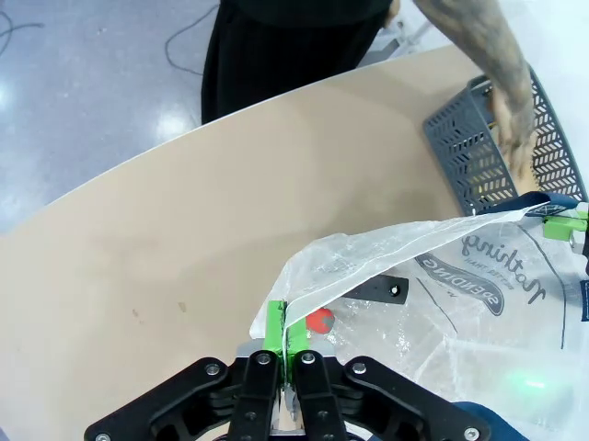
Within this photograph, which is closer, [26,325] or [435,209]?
[26,325]

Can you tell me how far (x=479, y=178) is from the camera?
1.270ft

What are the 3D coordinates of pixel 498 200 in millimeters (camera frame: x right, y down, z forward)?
(274, -35, 374)

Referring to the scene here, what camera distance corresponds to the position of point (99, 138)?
0.721 metres

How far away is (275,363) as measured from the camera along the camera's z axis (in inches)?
3.94

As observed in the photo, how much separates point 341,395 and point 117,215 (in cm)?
34.1

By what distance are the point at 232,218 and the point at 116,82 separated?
25.18 inches

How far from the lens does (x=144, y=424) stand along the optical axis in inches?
2.77

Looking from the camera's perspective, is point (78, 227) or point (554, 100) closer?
point (78, 227)

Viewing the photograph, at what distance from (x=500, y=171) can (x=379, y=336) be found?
25.3 centimetres

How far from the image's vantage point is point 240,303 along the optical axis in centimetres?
38.2

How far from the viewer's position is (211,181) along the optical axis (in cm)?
37.4

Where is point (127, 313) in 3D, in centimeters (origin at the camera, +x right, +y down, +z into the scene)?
(-18.6, 10.0, 35.0)

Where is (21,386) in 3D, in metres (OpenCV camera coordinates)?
(-0.344, 0.205, 0.295)

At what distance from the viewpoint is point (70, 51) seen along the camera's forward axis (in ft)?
2.246

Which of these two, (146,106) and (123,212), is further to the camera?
(146,106)

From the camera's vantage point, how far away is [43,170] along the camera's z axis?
66.9 centimetres

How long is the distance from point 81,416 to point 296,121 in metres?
0.463

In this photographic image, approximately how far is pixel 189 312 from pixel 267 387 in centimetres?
30.4

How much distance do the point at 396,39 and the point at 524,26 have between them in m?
0.652

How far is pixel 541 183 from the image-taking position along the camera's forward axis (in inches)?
17.09
